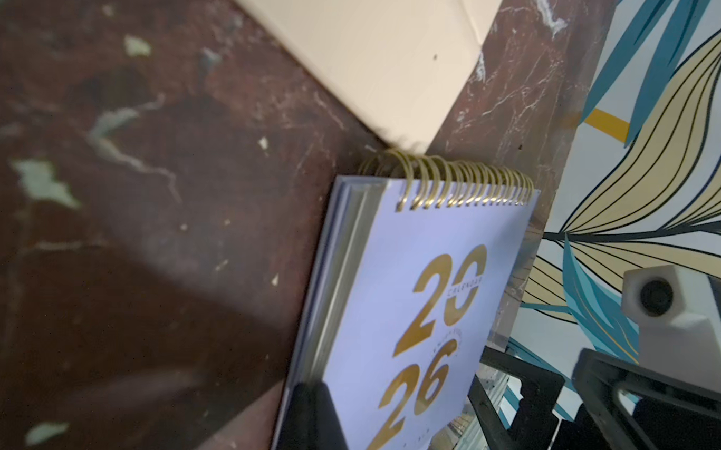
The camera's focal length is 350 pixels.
Relative to the camera, is point column 680, row 127 nearer than the lilac calendar @ column 412, row 297? Answer yes or no.
=> No
Quick sanity check: point column 240, row 37 more than 10 centimetres out from the camera? Answer yes or no.
=> No
Give me the range from the camera to point column 266, row 317. I need it in cm.
=> ~8.9 centimetres
Tell me how far into the scene point column 705, row 412 sits, measured from the camera. I need it in cm.
=> ~15.4 centimetres
Estimate the camera's range to point column 511, row 89. I need it in cm.
=> ~17.0 centimetres
What's the distance from my viewpoint to point column 454, row 313 in cm?
=> ~16.7 centimetres
What's the z-distance of point column 491, row 150 from the camera in cm?
=> ~17.6 centimetres
